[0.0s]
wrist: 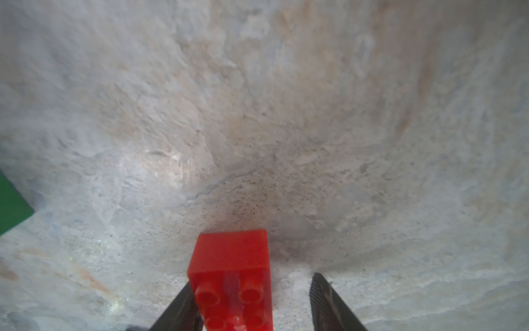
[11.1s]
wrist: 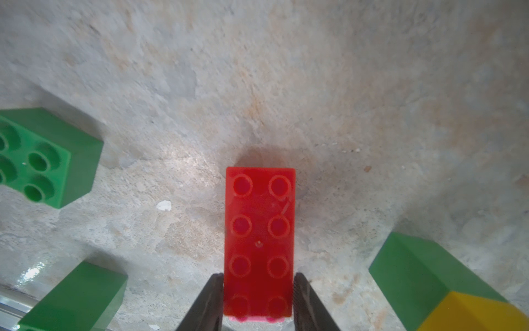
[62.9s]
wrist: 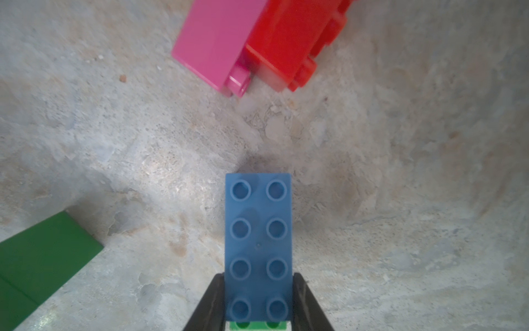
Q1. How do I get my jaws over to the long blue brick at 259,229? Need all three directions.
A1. 0.000 metres to the right, 0.024 metres up and 0.009 metres forward, relative to the hand.

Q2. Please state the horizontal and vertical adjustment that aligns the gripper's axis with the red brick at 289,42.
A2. Just 0.010 metres to the right and 0.097 metres up.

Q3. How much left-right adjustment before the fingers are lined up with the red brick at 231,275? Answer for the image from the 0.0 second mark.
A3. Maybe 0.010 metres to the left.

